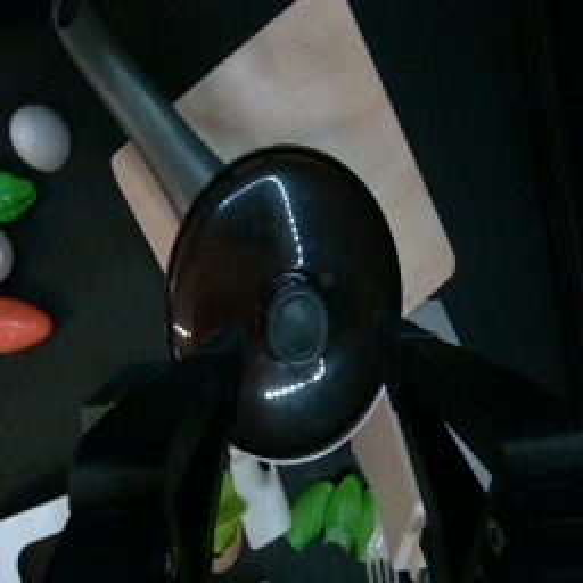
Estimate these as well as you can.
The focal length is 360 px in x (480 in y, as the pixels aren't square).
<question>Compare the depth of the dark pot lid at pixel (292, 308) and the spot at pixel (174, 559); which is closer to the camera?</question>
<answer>the spot at pixel (174, 559)</answer>
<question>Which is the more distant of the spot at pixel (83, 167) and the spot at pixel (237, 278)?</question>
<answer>the spot at pixel (83, 167)</answer>
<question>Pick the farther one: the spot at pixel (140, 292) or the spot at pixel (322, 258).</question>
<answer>the spot at pixel (140, 292)</answer>
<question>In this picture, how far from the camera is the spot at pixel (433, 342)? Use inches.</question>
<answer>4.4 inches</answer>
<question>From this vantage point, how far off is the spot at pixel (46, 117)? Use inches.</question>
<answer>11.0 inches</answer>
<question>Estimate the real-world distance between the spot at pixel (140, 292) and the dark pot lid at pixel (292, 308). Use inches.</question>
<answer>8.5 inches</answer>
